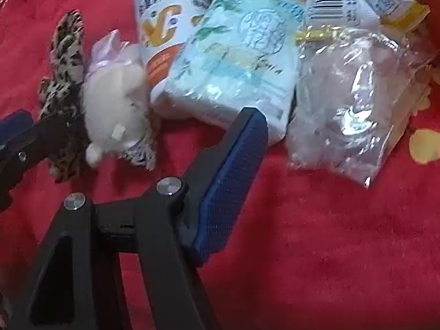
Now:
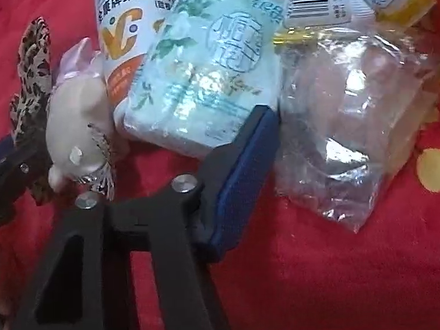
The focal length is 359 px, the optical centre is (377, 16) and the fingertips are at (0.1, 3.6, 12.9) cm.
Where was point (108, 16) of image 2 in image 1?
[149, 9]
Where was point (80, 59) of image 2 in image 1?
[111, 49]
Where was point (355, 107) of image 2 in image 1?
[364, 91]
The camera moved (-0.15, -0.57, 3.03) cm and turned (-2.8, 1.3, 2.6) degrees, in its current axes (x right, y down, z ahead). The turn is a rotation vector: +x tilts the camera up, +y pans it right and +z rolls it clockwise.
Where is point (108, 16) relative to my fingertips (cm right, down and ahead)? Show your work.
Match in image 1: (149, 9)
Lens distortion: too large to triangulate
Depth ≈ 13.5 cm
Right of the camera ≈ -12.8 cm
Down from the camera ≈ 0.0 cm
From the fingertips = (right, down, depth) − fingertips = (-12.8, 0.0, 13.5) − (0.1, 3.6, 12.9) = (-12.9, -3.6, 0.6) cm
Between the fingers? no
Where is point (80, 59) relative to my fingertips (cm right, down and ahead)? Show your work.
Match in image 1: (111, 49)
Lens distortion: too large to triangulate
Depth ≈ 13.5 cm
Right of the camera ≈ -15.2 cm
Down from the camera ≈ 2.2 cm
From the fingertips = (right, down, depth) − fingertips = (-15.2, 2.2, 13.5) − (0.1, 3.6, 12.9) = (-15.3, -1.4, 0.6) cm
Between the fingers? no
